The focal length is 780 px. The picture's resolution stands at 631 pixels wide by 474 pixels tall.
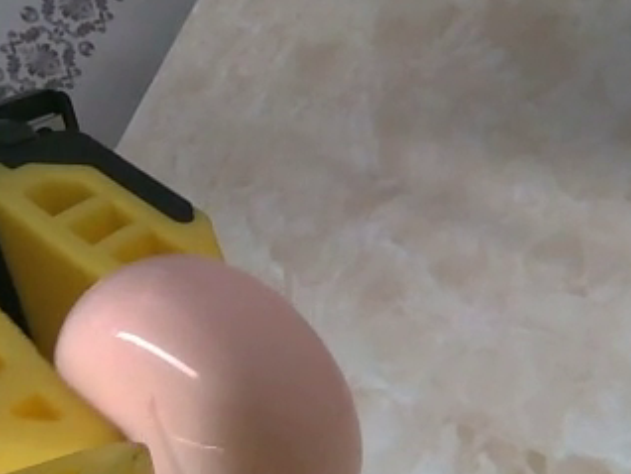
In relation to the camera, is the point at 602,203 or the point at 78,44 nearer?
the point at 602,203

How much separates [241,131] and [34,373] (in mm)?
450

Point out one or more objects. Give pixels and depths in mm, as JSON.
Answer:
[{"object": "case", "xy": [213, 417], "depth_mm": 100}]

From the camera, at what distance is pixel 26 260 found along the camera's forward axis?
14.5 centimetres

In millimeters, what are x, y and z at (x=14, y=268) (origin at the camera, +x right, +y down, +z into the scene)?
(-55, 6, 150)

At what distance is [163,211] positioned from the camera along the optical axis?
0.15 meters

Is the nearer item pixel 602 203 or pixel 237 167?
pixel 602 203

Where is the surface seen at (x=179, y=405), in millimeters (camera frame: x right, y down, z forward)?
(-17, 21, 102)

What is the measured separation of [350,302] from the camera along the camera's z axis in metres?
0.41

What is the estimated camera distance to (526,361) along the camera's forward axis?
320 mm

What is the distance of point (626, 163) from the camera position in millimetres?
320

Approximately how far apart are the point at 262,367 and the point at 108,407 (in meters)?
0.02

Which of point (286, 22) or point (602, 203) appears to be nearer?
point (602, 203)

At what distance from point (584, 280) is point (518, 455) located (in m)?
0.07

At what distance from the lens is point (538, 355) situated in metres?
0.32

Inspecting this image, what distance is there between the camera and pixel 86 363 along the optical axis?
11.0cm

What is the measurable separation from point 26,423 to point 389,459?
264 millimetres

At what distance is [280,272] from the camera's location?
461 millimetres
